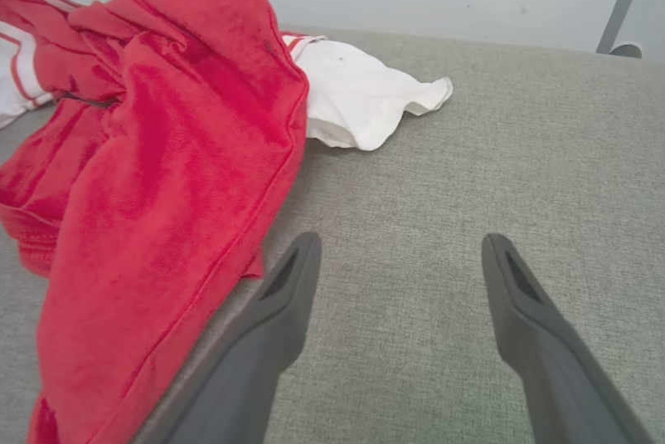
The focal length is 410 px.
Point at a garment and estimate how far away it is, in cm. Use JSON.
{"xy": [136, 192], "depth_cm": 16.3}
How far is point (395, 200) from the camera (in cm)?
21.6
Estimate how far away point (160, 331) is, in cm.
14.7
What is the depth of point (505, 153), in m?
0.24
